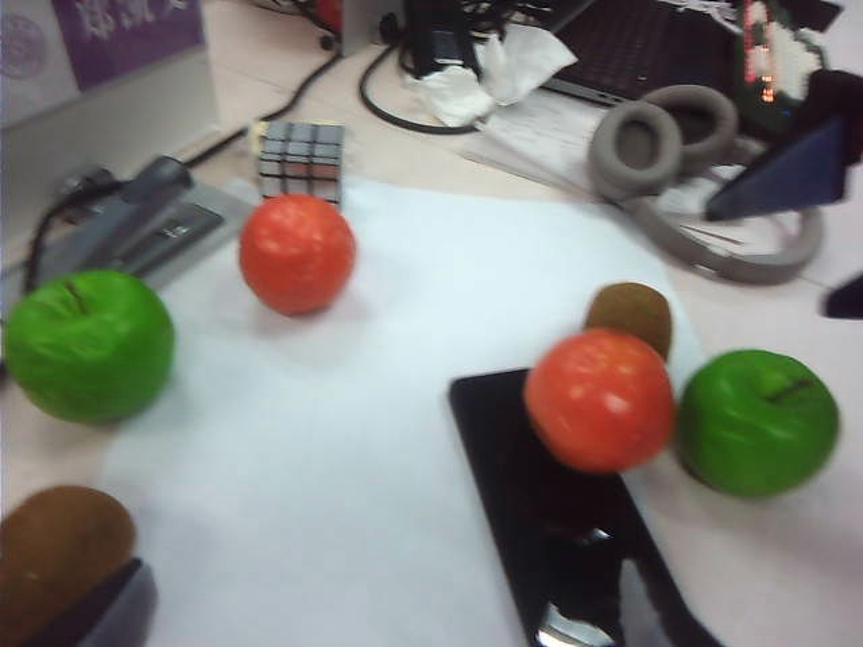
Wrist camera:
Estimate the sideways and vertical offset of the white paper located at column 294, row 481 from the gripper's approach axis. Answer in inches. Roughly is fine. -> 3 in left, 6 in down
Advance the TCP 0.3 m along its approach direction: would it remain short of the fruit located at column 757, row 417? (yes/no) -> No
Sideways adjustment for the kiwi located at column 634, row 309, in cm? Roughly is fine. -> 12 cm right
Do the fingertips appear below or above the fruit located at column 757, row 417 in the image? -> Below
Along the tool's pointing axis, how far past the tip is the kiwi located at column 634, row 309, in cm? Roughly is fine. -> 27 cm
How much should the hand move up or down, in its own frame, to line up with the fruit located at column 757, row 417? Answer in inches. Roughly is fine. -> 4 in down
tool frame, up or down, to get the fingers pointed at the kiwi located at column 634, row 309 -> Down
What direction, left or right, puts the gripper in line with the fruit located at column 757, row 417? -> Right
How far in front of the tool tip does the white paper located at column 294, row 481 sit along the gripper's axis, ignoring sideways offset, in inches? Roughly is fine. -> 7 in
